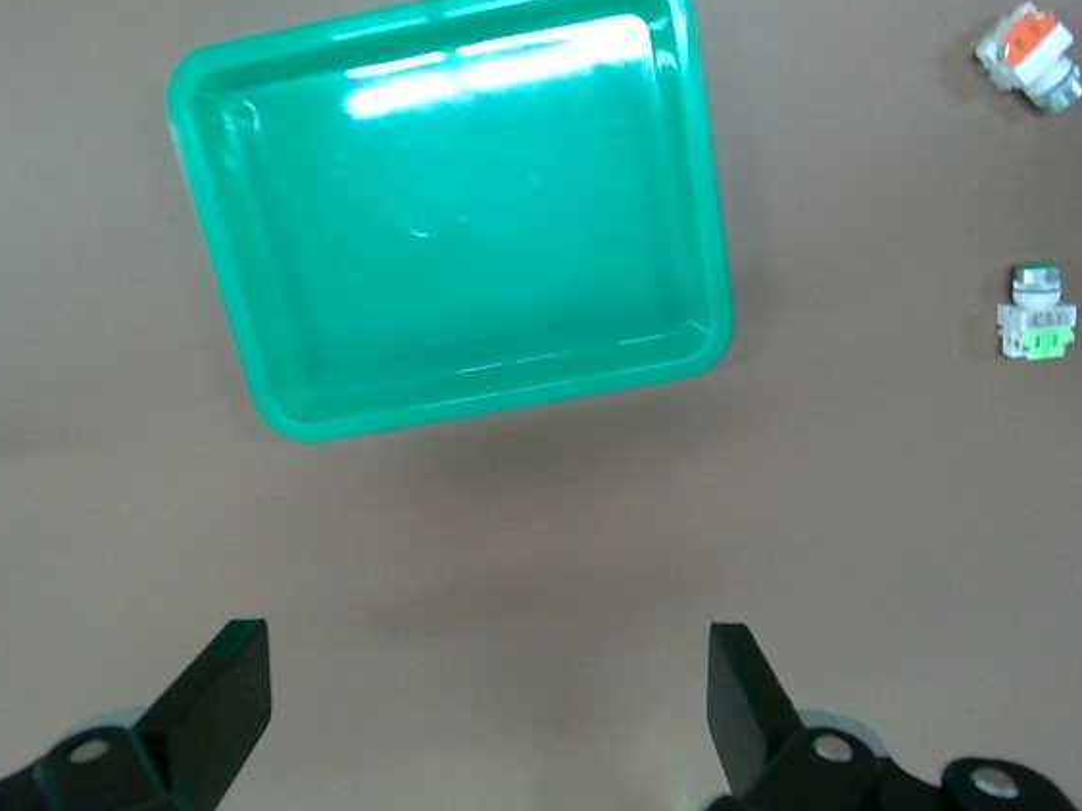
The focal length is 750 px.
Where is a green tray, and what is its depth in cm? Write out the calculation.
Location: (452, 195)
Endpoints: (213, 257), (712, 157)
Apparent size = √((712 - 213)² + (257 - 157)²) = 509 px
Actual size ≈ 32.9 cm
Depth = focal length × actual size / apparent size = 750 × 32.9 / 509 = 48.5 cm
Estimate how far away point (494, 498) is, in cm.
55.9
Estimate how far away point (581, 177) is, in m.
0.50
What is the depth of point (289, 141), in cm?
49.6
